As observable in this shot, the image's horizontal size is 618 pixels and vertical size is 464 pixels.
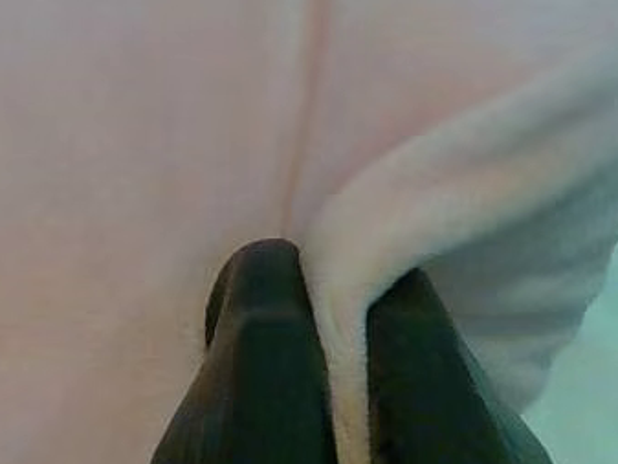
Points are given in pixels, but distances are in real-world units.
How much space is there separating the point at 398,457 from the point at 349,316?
15 mm

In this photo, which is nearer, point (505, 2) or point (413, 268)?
point (413, 268)

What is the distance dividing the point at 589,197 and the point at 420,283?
0.108ft

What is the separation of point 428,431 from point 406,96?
0.164 ft

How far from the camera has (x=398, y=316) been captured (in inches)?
2.89

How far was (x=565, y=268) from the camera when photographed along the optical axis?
107 millimetres

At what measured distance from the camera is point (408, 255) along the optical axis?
78 millimetres

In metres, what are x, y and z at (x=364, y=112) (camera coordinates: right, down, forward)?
(0.007, -0.016, 0.099)

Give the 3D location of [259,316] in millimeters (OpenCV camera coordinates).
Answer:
(-5, 8, 71)

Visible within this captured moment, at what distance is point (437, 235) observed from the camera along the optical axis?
0.080 metres

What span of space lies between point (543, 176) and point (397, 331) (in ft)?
0.104

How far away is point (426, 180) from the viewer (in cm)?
8.2

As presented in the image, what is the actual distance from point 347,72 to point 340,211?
32mm

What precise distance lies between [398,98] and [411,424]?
49mm

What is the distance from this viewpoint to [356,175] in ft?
0.283

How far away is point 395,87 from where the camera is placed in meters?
0.100

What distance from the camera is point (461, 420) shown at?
63 mm

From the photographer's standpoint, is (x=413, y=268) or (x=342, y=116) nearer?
(x=413, y=268)

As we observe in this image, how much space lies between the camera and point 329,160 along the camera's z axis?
94 millimetres

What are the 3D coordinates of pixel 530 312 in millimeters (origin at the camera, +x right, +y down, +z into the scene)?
(33, 12, 113)
